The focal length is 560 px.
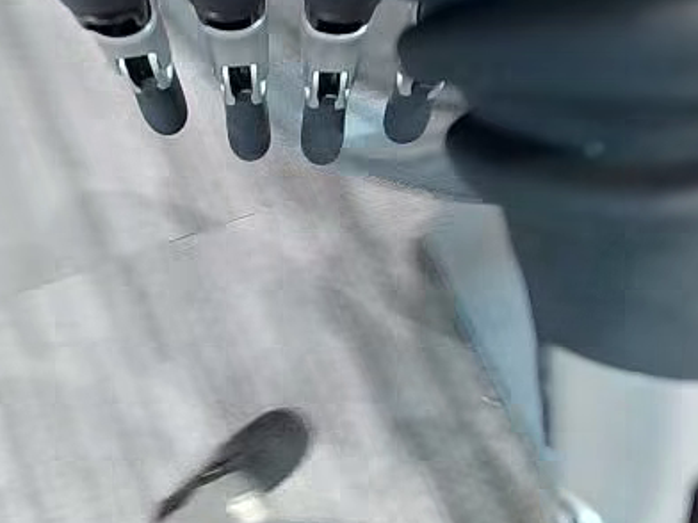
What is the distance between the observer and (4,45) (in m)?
0.664

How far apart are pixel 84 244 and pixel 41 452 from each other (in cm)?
22.5

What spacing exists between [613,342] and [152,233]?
620 millimetres

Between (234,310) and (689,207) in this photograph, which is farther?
(234,310)

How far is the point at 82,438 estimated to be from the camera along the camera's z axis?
55.8cm

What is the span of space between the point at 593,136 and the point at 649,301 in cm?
2.4

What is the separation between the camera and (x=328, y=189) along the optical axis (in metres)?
0.682

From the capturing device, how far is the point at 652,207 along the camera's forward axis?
6.4 cm

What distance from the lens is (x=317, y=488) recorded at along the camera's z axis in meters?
0.575

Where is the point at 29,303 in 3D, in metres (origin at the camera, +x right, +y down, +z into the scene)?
(-0.351, 0.047, 0.586)

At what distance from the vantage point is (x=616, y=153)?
6.3 centimetres

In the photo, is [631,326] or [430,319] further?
[430,319]

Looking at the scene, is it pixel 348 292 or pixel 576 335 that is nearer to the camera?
pixel 576 335

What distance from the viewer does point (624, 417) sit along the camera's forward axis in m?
0.087

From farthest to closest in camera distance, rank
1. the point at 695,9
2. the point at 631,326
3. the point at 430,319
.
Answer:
the point at 430,319 → the point at 631,326 → the point at 695,9

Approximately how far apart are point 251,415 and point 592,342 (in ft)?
1.811

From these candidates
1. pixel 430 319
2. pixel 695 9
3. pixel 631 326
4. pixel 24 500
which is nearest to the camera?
pixel 695 9

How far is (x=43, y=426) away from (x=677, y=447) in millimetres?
607

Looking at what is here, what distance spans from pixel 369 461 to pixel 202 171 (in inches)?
15.08

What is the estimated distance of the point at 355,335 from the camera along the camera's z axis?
0.632 metres

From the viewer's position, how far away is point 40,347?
0.575 m

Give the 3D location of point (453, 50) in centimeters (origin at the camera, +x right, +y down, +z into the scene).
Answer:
(1.2, -2.5, 6.6)

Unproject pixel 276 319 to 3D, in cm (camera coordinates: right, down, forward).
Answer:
(-8.2, 6.6, 62.7)
